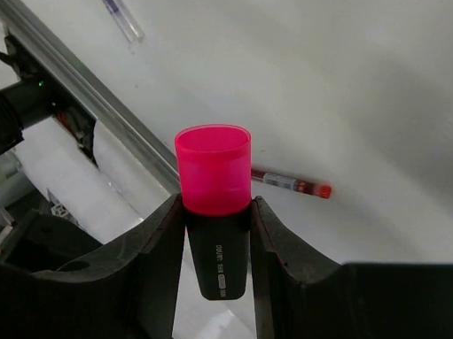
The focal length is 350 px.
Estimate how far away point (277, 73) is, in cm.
24.0
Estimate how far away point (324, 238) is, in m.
0.30
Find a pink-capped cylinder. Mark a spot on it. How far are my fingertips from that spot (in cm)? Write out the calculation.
Where the fingertips would meet: pixel (217, 202), depth ≈ 14.9 cm
Pink-capped cylinder: pixel (212, 151), depth ≈ 11.6 cm
Forward = object depth - fingertip depth = 11.6 - 14.9 = -3.3 cm
Right of the fingertips ≈ 0.0 cm
Down from the fingertips ≈ -2.1 cm
Total distance = sqrt(forward^2 + right^2 + down^2) = sqrt((-3.3)^2 + 0.0^2 + (-2.1)^2) = 3.9 cm
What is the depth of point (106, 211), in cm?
67.1
